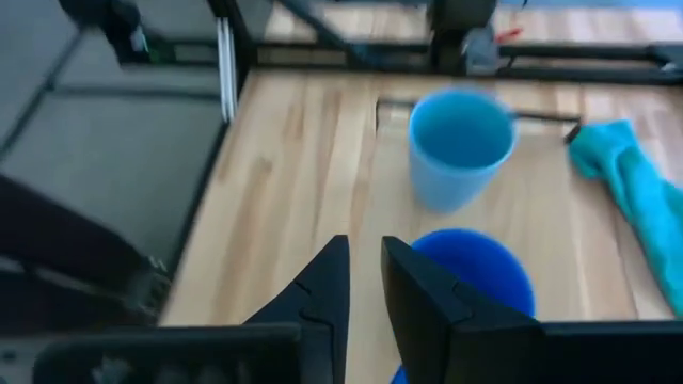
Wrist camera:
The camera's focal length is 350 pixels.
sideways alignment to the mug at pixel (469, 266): Right 0.084 m
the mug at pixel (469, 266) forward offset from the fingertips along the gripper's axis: 0.125 m
